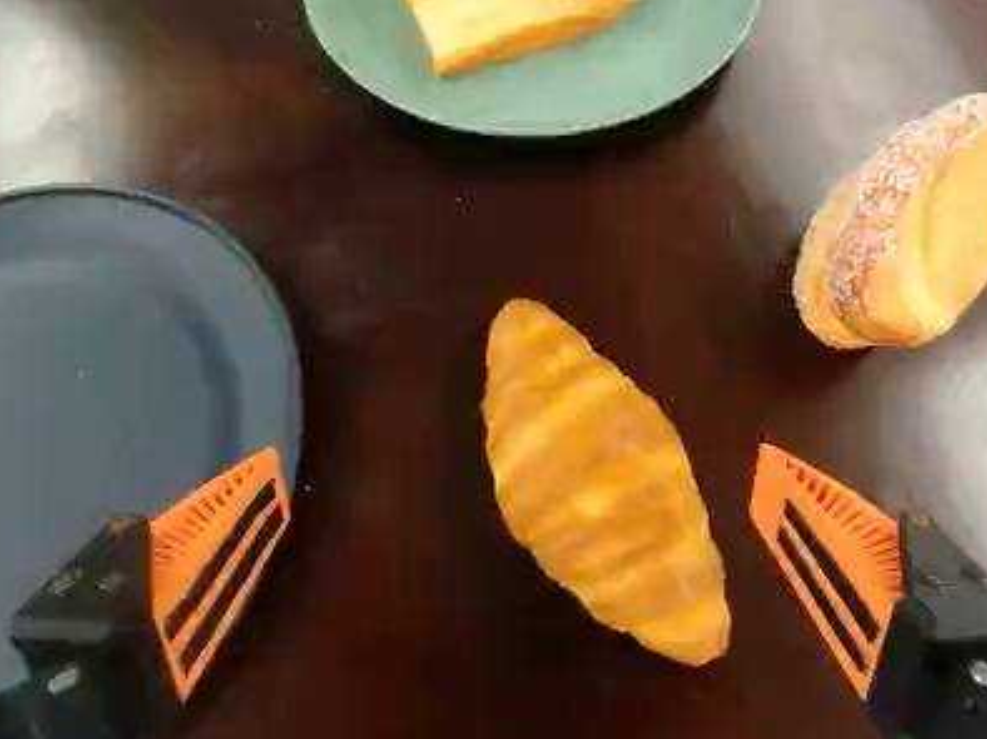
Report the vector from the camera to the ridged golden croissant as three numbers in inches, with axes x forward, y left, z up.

(7.6, -0.9, -1.8)

